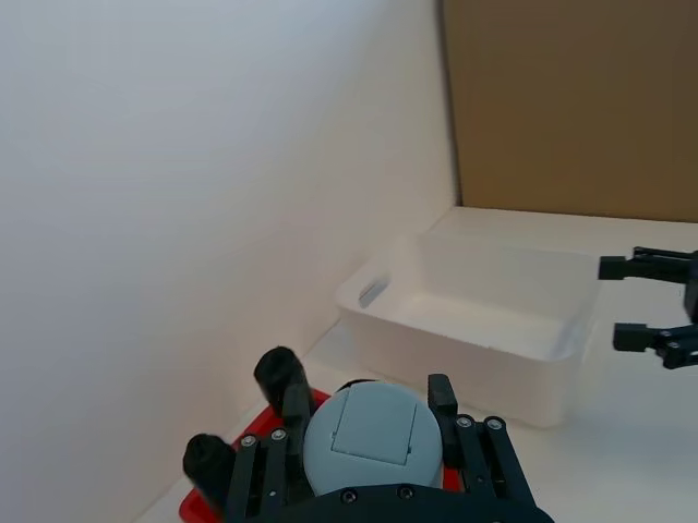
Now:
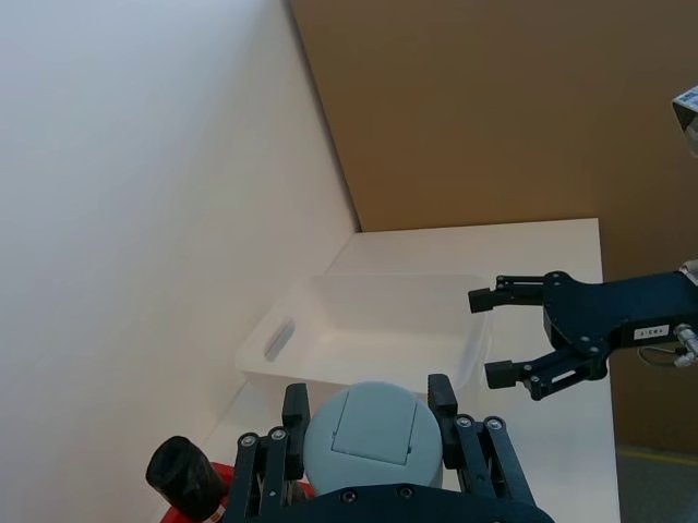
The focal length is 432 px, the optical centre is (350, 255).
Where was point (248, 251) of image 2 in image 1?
[355, 201]
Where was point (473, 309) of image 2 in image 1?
[601, 276]
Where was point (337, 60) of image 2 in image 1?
[472, 23]
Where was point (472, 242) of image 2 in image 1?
[582, 231]
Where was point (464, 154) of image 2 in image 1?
[591, 136]
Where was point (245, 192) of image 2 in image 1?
[362, 143]
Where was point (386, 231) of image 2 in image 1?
[488, 208]
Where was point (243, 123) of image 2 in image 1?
[371, 75]
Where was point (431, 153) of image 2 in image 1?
[554, 131]
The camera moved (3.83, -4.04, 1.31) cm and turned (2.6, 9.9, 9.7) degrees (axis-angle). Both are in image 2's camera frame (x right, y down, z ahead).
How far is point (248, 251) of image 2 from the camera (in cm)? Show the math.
Same point in image 1: (355, 201)
Lens distortion: small
With the camera's turn undone = (355, 201) rotated by (-2.6, -9.9, -9.7) degrees = (273, 226)
Shift in x = 273 - 248 = 25 px
Pixels from centre = 273 - 350 = -77 px
Depth = (focal length * move right - pixels from centre * move ahead) / shift = (432 * 3.83 - (-77) * 1.31) / 25 = (1654.56 - (-100.87)) / 25 = 1755.43 / 25 = 70.2 cm
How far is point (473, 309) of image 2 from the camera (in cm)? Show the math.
Same point in image 1: (601, 276)
Lens distortion: small
With the camera's turn undone = (601, 276) rotated by (-2.6, -9.9, -9.7) degrees = (511, 260)
Shift in y = 260 - 309 = -49 px
Pixels from centre = 260 - 255 = 5 px
Depth = (focal length * move down - pixels from centre * move ahead) / shift = (432 * (-4.04) - 5 * 1.31) / (-49) = (-1745.28 - 6.55) / (-49) = -1751.83 / (-49) = 35.8 cm
